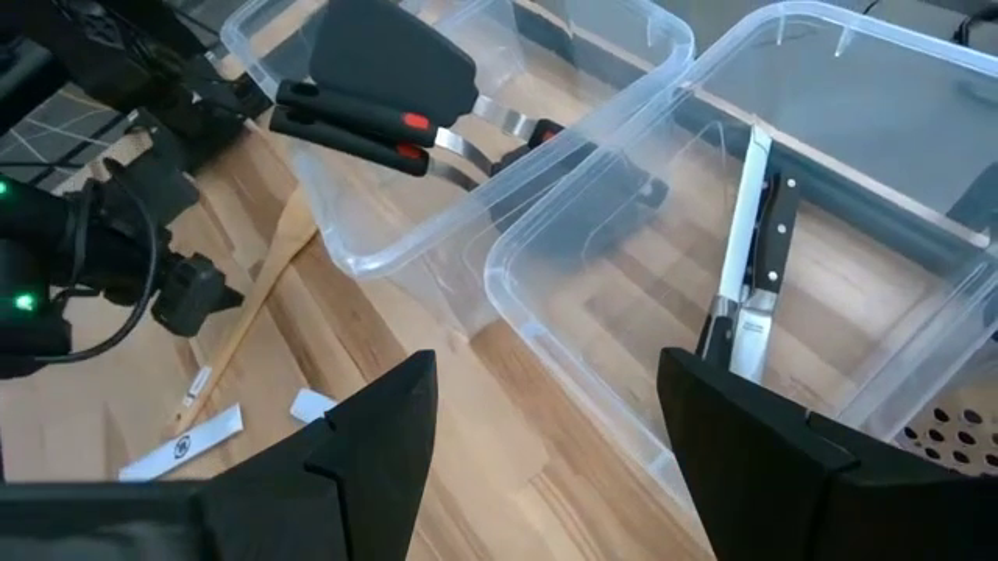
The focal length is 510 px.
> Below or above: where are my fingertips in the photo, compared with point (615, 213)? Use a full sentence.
The fingertips appear below point (615, 213) in the photo.
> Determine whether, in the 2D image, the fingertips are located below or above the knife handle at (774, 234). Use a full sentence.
The fingertips appear below the knife handle at (774, 234) in the 2D image.
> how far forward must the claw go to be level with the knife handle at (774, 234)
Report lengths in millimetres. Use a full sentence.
Looking down the gripper's axis, the fingertips are behind the knife handle at (774, 234) by 247 millimetres.
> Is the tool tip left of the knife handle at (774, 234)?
Yes.
